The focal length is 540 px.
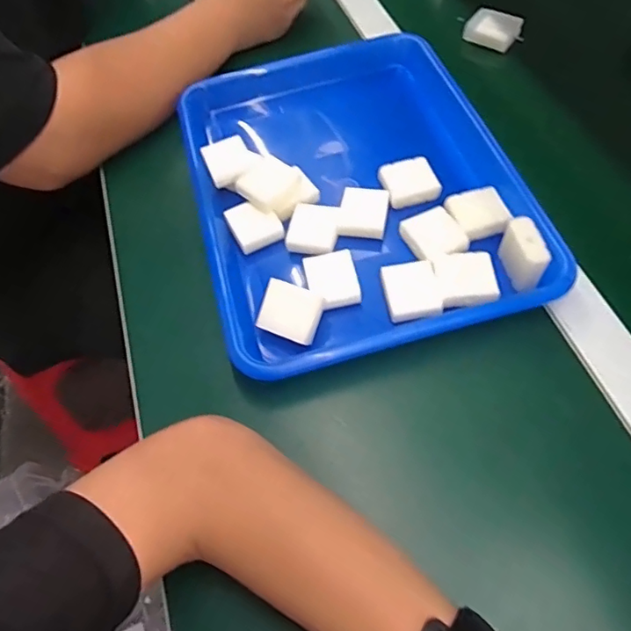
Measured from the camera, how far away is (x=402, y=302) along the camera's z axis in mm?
384

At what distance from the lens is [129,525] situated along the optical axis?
259 millimetres

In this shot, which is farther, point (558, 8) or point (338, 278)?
point (558, 8)

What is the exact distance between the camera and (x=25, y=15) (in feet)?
1.722

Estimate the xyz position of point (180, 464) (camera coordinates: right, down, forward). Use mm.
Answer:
(-71, 78, 285)

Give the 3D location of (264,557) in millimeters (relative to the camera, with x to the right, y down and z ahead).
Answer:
(-26, 121, 270)

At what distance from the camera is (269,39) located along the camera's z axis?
58.2 centimetres

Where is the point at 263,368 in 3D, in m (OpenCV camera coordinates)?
(-0.034, 0.035, 0.354)

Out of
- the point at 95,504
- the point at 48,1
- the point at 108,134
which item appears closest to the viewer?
the point at 95,504

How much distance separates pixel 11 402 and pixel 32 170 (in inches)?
32.87

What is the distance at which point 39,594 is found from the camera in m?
0.217

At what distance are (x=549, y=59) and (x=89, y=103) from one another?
4.097 feet

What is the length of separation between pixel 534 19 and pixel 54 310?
1.296 meters

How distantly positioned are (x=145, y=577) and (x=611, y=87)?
1432mm

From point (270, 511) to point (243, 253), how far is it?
0.219 meters

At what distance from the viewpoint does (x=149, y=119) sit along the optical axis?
1.684 feet

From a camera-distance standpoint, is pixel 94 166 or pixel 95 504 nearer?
pixel 95 504

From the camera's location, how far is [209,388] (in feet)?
1.271

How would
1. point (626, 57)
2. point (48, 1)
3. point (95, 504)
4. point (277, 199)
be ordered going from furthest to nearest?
point (626, 57)
point (48, 1)
point (277, 199)
point (95, 504)

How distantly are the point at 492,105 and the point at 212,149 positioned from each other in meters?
1.175

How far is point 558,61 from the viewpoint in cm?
132.8

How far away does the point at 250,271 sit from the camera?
432 mm

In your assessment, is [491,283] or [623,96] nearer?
[491,283]
